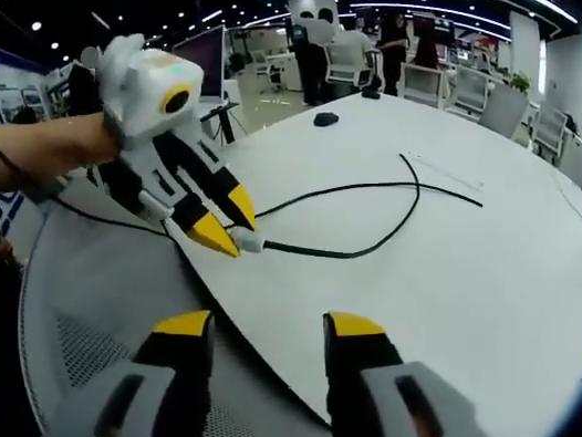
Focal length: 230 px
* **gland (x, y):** 247,242
